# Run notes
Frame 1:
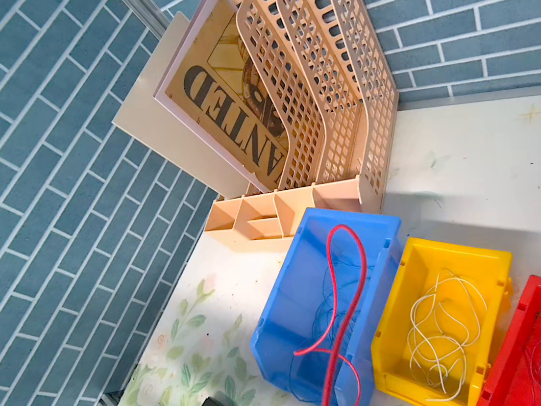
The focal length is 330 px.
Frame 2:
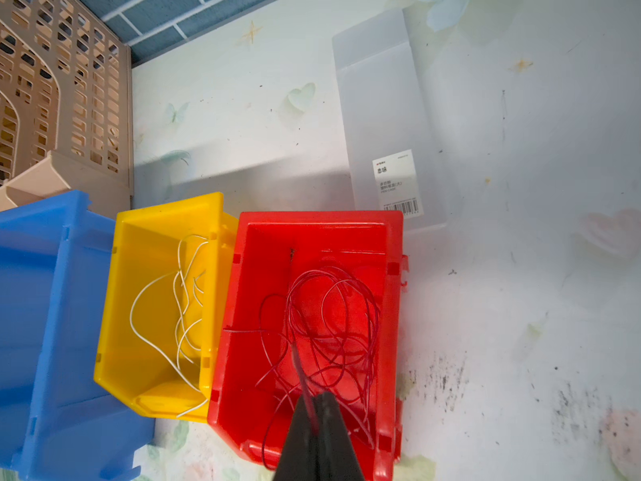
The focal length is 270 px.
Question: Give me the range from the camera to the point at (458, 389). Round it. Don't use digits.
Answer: Eight inches

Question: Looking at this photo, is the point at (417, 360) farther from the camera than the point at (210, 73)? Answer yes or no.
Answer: No

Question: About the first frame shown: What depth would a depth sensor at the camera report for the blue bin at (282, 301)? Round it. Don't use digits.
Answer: Eighteen inches

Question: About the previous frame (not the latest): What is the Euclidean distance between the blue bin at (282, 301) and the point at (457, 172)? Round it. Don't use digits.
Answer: Thirteen inches

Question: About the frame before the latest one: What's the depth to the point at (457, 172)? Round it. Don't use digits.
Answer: Twenty inches

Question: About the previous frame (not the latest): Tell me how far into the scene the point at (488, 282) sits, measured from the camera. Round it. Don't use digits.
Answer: Fifteen inches

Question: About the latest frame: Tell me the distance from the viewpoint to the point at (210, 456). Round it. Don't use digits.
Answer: Ten inches

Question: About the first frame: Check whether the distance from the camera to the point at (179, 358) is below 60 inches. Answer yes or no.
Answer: Yes

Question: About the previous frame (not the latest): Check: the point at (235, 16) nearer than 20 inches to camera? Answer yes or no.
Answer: No

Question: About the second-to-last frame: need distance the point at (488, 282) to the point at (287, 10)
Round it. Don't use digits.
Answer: Eighteen inches

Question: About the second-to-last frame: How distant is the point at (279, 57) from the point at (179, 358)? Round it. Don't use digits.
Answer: Twenty-three inches

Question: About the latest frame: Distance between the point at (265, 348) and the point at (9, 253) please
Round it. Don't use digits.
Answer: Twelve inches

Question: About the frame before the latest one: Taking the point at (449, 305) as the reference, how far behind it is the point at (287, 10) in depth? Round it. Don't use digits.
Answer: Six inches

